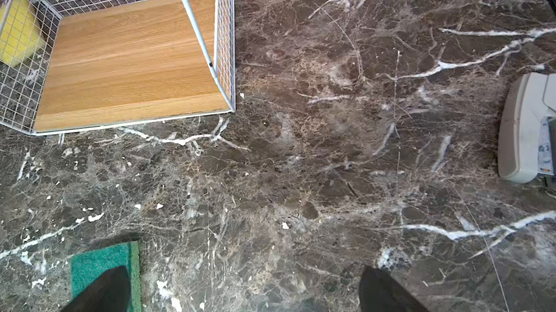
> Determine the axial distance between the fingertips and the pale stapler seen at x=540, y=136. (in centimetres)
15.1 centimetres
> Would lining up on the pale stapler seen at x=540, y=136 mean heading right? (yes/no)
yes
